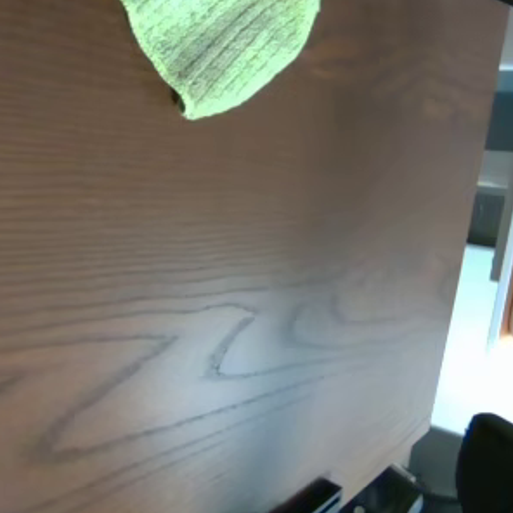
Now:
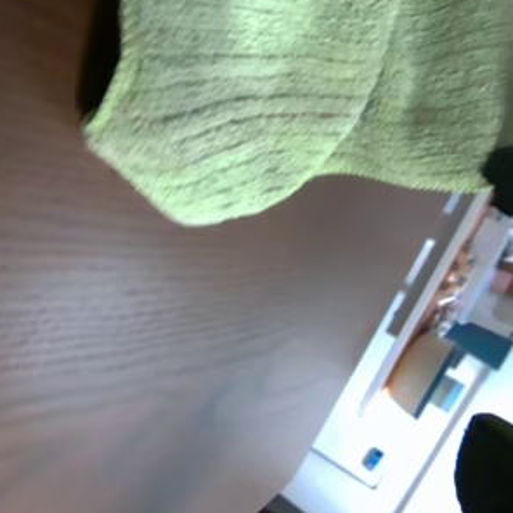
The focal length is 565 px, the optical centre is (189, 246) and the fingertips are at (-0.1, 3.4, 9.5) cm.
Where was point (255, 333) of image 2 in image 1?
[314, 252]
